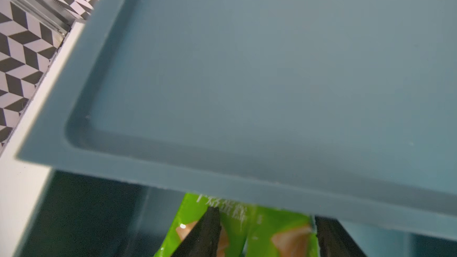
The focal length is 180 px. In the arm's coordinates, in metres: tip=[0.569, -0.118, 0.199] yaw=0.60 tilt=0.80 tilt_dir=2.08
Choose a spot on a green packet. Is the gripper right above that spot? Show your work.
Green packet: pixel (280, 239)
Going straight down, the gripper lands at: (254, 207)
Offset right in the picture ~ 0.012 m
Offset up in the picture ~ -0.012 m
Picture right, in the arm's axes = (cos(yaw), sin(yaw)) = (cos(0.60), sin(0.60)) = (0.825, 0.565)
Picture up, in the arm's axes = (-sin(yaw), cos(yaw)) = (-0.565, 0.825)
Move = offset right * picture right + offset up * picture up = 0.012 * (0.825, 0.565) + (-0.012) * (-0.565, 0.825) = (0.017, -0.003) m
New position = tip + move = (0.569, -0.118) + (0.017, -0.003) = (0.586, -0.121) m
Length of the move = sqrt(0.017**2 + (-0.003)**2) = 0.017 m
Lined up (within 0.02 m)? 0.017 < 0.02, so yes
